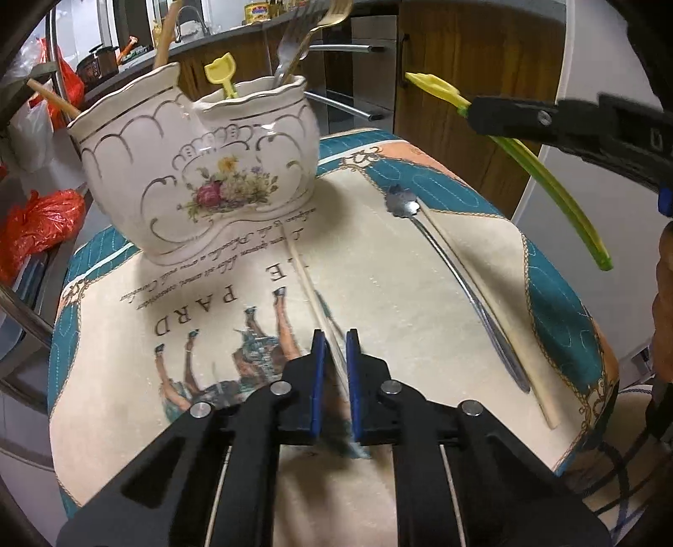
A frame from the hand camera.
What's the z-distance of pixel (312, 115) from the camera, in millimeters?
159 mm.
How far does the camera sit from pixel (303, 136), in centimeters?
15.0 cm.
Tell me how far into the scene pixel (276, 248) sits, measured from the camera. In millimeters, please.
174 mm.
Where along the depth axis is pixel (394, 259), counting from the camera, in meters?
0.163 m.
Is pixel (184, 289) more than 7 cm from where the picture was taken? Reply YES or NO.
YES.
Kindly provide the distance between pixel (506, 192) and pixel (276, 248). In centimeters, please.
46.8 cm.
